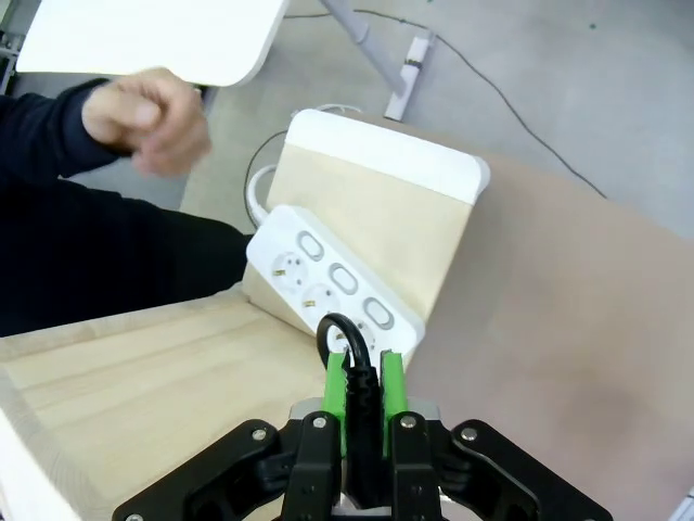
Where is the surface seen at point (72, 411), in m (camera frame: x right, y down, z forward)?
(-0.153, 0.078, 0.169)

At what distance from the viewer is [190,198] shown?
5.841ft

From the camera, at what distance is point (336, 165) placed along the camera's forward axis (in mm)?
375

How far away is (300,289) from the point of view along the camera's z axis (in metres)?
0.363

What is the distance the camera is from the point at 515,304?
0.367m

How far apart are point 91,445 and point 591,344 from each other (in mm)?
418

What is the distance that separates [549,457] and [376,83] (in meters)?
1.386

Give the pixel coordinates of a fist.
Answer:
(153, 121)

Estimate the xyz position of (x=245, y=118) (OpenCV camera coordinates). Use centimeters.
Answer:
(-46.0, -68.1, 163.5)

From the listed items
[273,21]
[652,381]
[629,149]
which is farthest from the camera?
[629,149]

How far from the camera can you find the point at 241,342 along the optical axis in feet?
1.069

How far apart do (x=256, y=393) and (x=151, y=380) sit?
0.075 meters

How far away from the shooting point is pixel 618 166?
3.372 feet

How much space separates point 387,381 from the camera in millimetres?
125

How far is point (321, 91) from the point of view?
148.1cm

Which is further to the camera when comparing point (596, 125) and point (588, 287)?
point (596, 125)

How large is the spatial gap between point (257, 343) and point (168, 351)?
0.287ft

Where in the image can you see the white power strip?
(331, 284)
